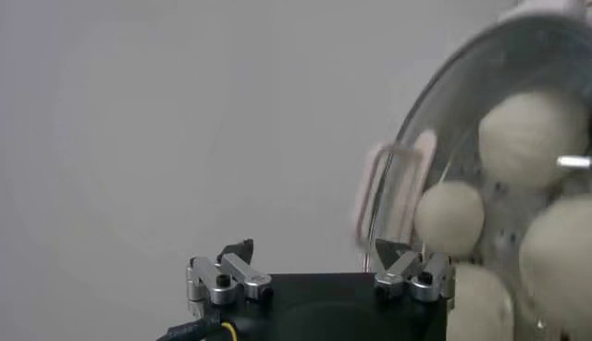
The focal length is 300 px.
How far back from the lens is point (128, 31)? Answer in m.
0.534 m
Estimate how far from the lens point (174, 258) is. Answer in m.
0.535 m
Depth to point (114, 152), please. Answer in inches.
21.0 in
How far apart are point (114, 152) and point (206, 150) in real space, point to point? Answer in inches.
6.5 in
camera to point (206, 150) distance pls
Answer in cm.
53.4 cm
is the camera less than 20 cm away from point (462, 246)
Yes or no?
no
